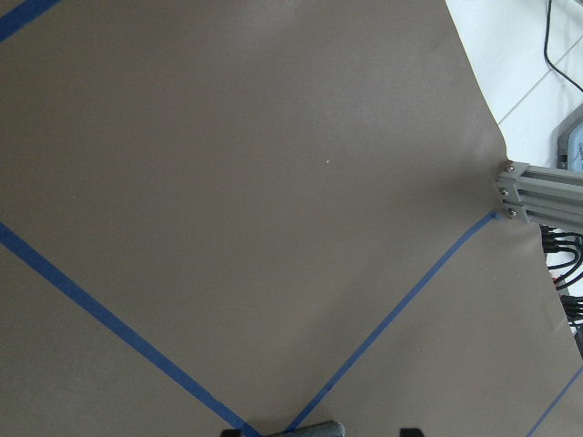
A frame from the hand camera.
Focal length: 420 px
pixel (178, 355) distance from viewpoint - 35.2 centimetres
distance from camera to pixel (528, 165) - 45.9 centimetres
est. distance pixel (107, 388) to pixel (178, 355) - 5.8 centimetres
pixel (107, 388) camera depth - 33.0 centimetres
